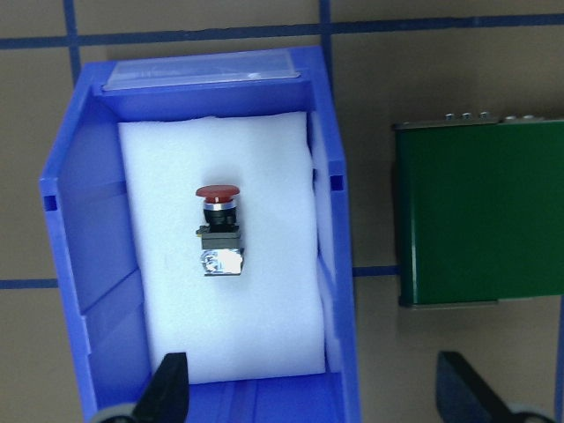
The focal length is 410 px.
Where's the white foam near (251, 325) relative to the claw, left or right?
Left, as far as I can tell.
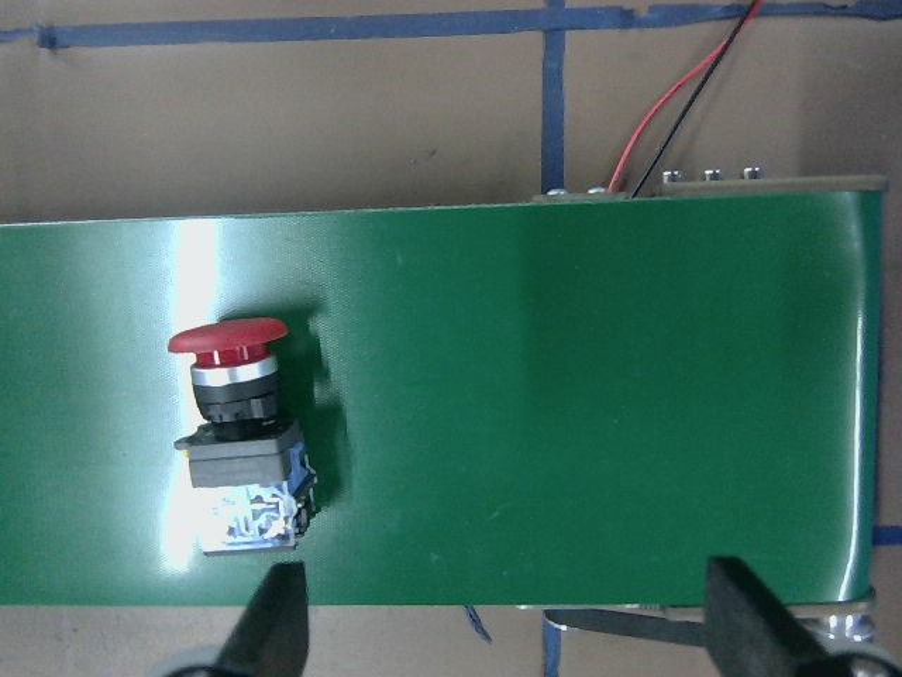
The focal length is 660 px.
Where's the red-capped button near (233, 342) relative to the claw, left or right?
Left, as far as I can tell.
